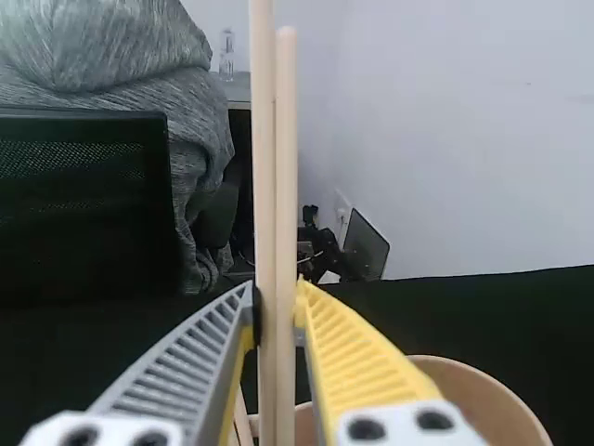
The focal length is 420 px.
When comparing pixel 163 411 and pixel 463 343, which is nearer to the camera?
pixel 163 411

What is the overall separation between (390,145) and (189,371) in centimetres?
115.6

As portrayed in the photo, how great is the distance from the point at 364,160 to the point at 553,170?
2.083 feet

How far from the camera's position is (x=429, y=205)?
1.056 m

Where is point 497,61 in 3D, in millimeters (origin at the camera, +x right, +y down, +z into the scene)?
(406, -301, 819)

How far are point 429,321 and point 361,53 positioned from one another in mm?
975

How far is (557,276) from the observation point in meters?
0.626

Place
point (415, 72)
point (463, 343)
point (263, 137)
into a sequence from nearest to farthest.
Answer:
point (263, 137)
point (463, 343)
point (415, 72)

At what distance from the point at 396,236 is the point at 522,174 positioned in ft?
1.465

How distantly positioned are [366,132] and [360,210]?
0.249 meters

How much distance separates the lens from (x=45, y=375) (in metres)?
0.389

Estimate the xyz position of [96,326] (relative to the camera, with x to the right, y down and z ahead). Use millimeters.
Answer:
(-204, 116, 453)

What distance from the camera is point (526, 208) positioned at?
787mm

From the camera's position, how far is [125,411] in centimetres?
7.7

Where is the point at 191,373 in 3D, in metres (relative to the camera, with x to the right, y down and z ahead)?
(-0.020, 0.032, 0.089)

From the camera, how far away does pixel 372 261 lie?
4.415 feet

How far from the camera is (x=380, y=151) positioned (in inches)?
48.33

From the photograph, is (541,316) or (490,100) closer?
(541,316)

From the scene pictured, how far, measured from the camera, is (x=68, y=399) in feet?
1.212

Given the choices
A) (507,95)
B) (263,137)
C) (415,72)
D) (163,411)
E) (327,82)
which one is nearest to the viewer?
(163,411)

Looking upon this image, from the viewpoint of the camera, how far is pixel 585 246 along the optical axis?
69.0cm

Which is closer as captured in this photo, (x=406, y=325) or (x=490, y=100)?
(x=406, y=325)

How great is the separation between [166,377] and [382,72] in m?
1.209
